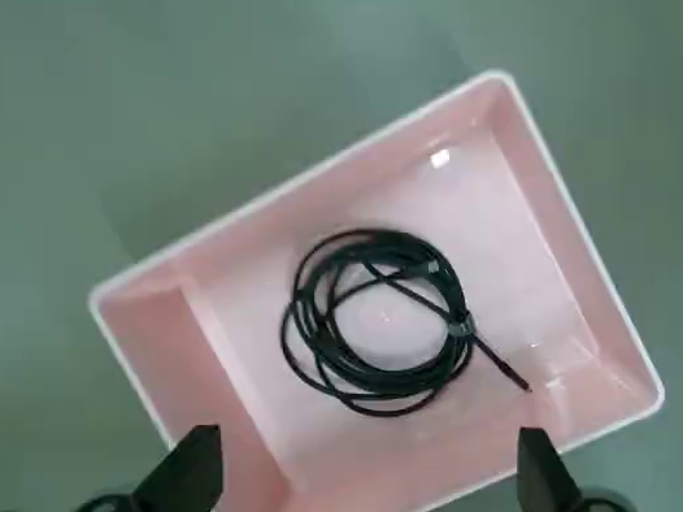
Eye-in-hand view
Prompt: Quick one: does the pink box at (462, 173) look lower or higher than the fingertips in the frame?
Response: higher

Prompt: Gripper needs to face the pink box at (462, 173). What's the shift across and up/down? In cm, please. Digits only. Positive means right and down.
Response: (5.6, -9.7)

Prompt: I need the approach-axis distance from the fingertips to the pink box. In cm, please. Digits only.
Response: 27.4

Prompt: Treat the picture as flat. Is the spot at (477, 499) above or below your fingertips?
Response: below

